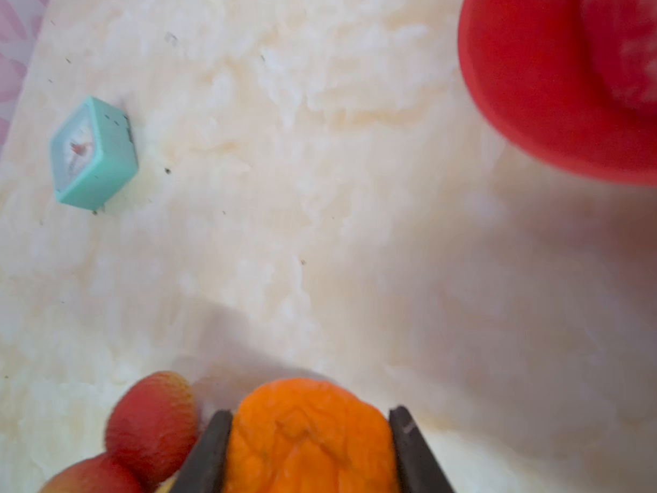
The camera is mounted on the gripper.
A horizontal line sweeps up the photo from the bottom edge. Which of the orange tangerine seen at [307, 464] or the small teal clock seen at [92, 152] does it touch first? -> the orange tangerine
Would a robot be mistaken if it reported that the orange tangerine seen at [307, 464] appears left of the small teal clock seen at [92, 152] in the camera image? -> yes
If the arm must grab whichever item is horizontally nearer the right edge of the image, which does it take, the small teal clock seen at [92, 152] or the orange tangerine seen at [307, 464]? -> the orange tangerine
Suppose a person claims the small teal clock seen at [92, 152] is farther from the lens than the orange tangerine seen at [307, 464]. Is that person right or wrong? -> right
